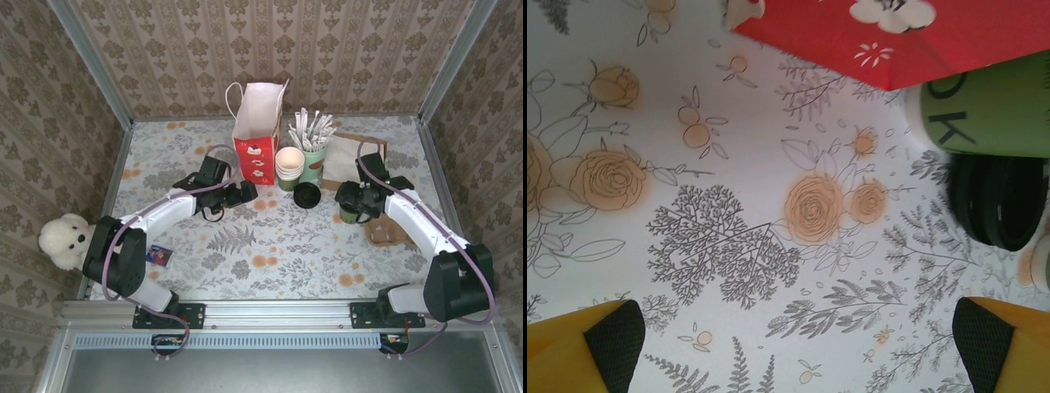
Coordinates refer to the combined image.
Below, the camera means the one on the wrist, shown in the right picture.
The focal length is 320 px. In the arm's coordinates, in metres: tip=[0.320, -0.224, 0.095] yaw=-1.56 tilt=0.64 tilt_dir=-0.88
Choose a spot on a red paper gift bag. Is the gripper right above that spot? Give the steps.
Red paper gift bag: at (952, 33)
Going straight down, the gripper lands at: (718, 256)
Gap right in the picture ~ 0.085 m
Gap up in the picture ~ 0.100 m
Picture right, in the arm's axes = (cos(yaw), sin(yaw)) = (cos(-1.56), sin(-1.56)) = (0.011, -1.000)
Picture up, in the arm's axes = (-sin(yaw), cos(yaw)) = (1.000, 0.011)
Move = gap right * picture right + gap up * picture up = 0.085 * (0.011, -1.000) + 0.100 * (1.000, 0.011) = (0.101, -0.084) m
New position = tip + move = (0.320, -0.224) + (0.101, -0.084) = (0.421, -0.308) m
Length of the move = sqrt(0.101**2 + (-0.084)**2) = 0.131 m
Lined up (within 0.02 m)? 0.131 >= 0.02, so no
